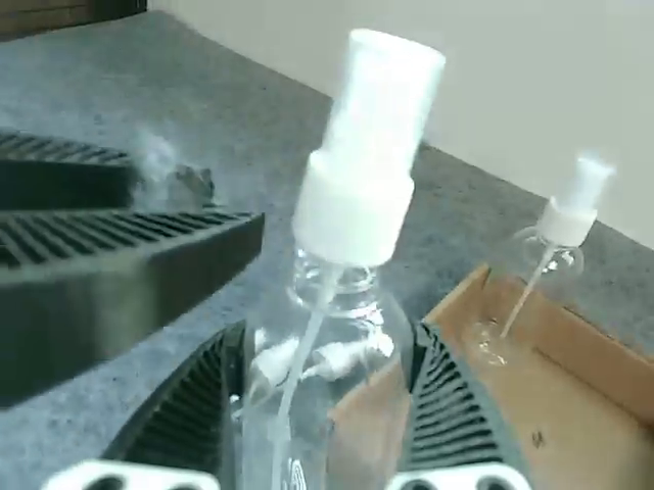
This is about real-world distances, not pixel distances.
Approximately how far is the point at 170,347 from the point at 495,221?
0.274 m

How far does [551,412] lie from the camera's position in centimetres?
26.9

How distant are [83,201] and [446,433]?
91 mm

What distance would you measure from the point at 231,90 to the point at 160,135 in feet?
0.371

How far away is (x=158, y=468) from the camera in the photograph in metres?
0.074

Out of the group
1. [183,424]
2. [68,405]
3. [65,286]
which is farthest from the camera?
[68,405]

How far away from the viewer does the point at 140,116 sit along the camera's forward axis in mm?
449

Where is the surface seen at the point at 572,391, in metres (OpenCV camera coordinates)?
(0.141, 0.089, 0.280)

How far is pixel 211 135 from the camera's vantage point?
0.439 meters

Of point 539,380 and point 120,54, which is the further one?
point 120,54

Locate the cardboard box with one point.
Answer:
(572, 347)

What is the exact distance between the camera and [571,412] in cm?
27.0

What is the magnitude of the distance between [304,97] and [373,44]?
457mm

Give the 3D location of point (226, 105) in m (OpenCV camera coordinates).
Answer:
(-0.118, -0.146, 0.482)

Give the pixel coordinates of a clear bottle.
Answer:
(332, 306)

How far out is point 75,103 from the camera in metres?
0.454

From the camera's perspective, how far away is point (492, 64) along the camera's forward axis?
398 millimetres

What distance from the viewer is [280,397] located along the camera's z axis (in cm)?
9.9

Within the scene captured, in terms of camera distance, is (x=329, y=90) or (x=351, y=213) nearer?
(x=351, y=213)
